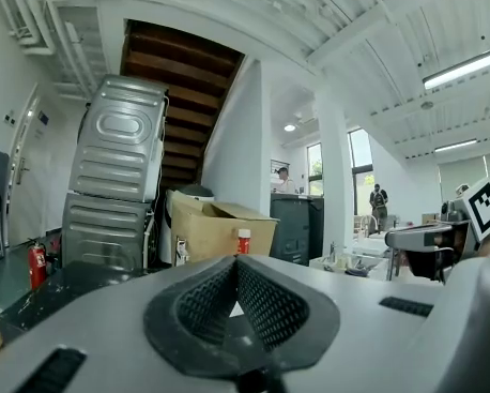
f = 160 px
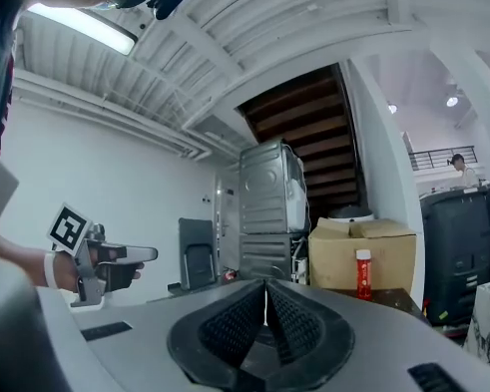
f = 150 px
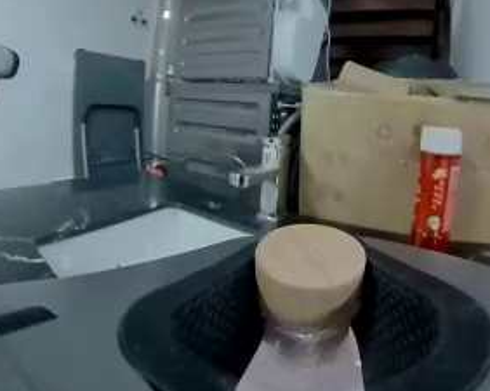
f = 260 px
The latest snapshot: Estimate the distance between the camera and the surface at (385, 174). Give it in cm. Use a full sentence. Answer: The camera sees the surface at (385, 174) at a depth of 42.7 cm.
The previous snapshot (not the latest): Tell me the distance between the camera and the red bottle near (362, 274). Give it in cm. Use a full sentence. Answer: The photo places the red bottle near (362, 274) at a depth of 44.8 cm.
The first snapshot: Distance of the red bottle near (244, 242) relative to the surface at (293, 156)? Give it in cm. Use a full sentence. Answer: The surface at (293, 156) and the red bottle near (244, 242) sit about 503.0 cm from each other.
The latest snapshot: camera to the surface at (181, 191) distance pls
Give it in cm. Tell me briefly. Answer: The scene depth at the surface at (181, 191) is 72.4 cm.
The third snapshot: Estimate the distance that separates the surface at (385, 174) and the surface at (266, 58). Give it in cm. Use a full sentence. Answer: The actual distance between the surface at (385, 174) and the surface at (266, 58) is close to 58.0 cm.
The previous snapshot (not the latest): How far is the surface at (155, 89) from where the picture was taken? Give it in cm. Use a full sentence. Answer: The distance between the lens and the surface at (155, 89) is 163.6 cm.
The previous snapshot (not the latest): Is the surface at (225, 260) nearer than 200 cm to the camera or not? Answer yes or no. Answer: No
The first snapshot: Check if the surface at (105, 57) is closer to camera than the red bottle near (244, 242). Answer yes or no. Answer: No
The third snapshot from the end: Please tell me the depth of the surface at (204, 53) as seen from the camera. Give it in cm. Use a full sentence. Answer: Measured from the camera, the surface at (204, 53) is 126.4 cm away.
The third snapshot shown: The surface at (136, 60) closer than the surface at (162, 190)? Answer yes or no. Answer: No
